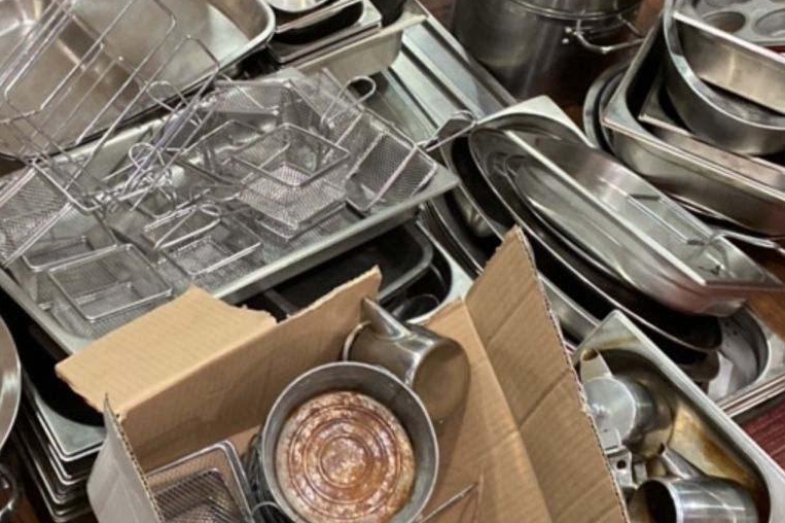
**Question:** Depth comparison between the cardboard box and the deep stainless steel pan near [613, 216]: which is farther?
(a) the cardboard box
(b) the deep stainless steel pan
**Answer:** (b) the deep stainless steel pan

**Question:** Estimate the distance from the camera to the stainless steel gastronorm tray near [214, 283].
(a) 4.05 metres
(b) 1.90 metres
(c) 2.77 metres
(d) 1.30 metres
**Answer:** (b) 1.90 metres

